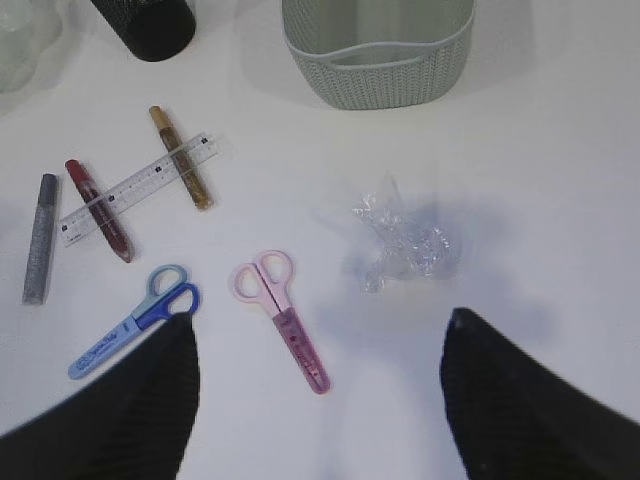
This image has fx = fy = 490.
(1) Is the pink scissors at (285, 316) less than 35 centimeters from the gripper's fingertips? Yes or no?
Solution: yes
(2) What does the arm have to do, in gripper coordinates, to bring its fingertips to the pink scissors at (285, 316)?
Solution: left: 2.2 centimeters, down: 15.7 centimeters and forward: 22.4 centimeters
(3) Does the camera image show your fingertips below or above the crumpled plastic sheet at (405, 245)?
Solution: below
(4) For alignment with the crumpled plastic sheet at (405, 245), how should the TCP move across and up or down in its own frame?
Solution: right: 7.5 centimeters and down: 10.9 centimeters
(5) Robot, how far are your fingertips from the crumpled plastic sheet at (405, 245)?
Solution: ~28.4 centimeters
